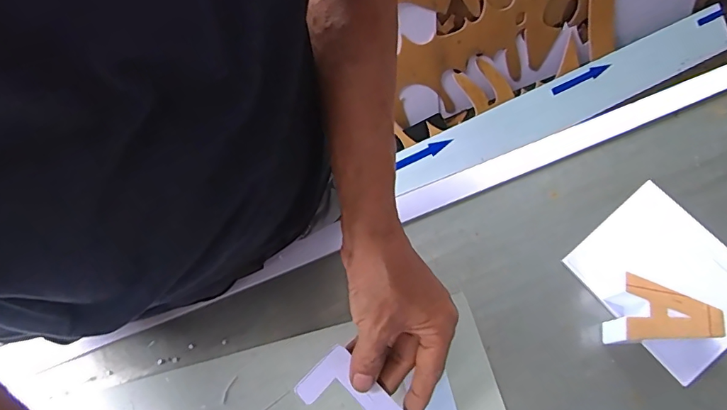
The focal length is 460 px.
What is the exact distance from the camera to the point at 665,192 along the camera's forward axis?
47.1 centimetres

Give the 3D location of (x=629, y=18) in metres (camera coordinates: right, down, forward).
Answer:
(0.800, -0.561, 1.359)

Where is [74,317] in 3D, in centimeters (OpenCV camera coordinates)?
(-18.4, 7.2, 29.8)

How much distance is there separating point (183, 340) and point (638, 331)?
1.316ft

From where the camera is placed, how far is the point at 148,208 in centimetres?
24.9

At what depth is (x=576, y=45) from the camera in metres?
1.38

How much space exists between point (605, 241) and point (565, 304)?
75 millimetres

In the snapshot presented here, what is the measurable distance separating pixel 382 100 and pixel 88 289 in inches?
8.72

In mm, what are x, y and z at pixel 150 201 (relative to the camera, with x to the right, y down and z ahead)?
(-114, -2, 248)

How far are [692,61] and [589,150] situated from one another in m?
1.32

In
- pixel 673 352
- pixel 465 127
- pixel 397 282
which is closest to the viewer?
pixel 397 282

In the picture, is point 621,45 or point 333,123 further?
point 621,45

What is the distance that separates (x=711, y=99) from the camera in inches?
20.93

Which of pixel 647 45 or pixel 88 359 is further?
pixel 647 45

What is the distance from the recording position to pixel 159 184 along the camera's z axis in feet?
0.81

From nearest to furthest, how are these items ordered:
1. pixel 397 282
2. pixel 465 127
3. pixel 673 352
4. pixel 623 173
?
1. pixel 397 282
2. pixel 673 352
3. pixel 623 173
4. pixel 465 127

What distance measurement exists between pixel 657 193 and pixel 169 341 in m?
0.50

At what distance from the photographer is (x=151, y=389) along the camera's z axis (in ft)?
1.32

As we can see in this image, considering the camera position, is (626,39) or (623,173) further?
(626,39)

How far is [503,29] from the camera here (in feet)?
4.14

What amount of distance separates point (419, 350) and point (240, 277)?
17.5cm

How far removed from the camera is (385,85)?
323 millimetres

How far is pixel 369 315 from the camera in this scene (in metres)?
0.31
